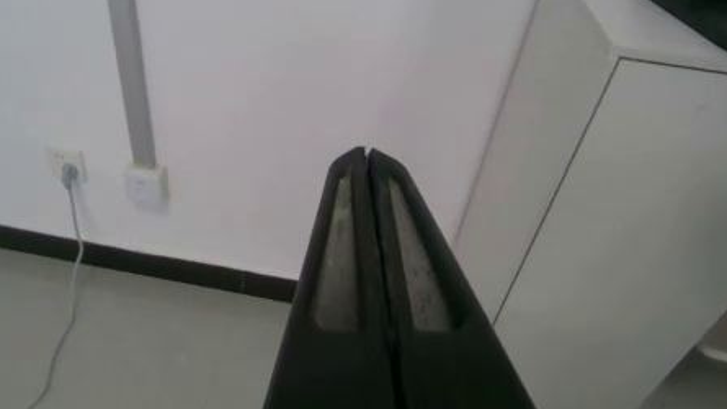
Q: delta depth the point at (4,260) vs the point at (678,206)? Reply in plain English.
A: 45.7 centimetres.
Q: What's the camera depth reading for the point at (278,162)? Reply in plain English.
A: 83.6 centimetres, roughly.
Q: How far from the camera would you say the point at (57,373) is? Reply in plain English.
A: It's 86.6 centimetres away.
